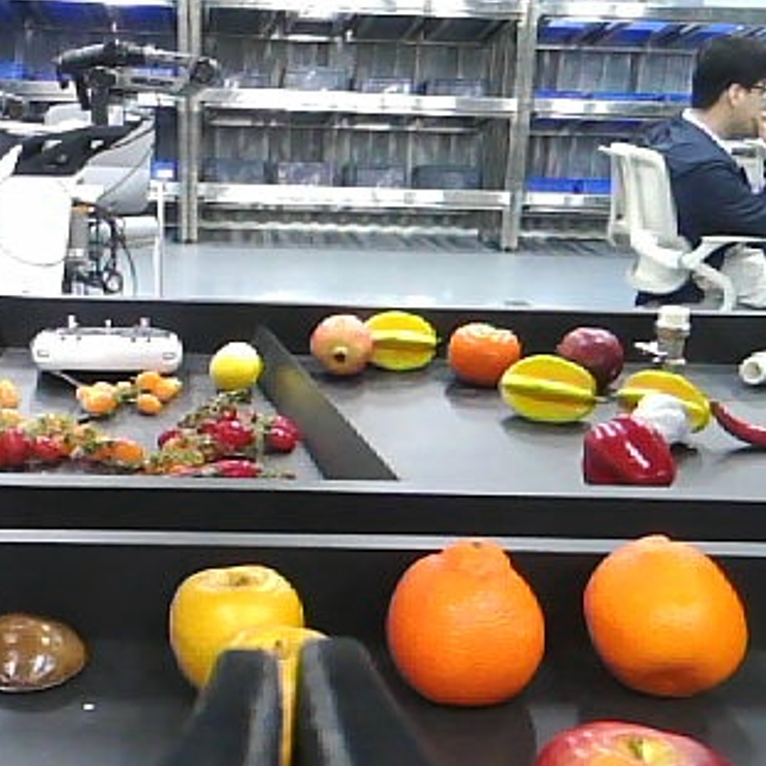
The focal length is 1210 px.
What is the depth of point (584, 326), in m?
1.606
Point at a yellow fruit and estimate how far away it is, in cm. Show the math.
Position in the image: (545, 387)
Endpoints: (501, 389), (594, 389)
Apparent span = 594 - 501 = 93 px
Real span ≈ 10.2 cm
Distance = focal length × real span / apparent span = 1210 × 10.2 / 93 = 132.7 cm
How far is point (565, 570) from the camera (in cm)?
81.1
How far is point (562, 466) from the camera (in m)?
1.202
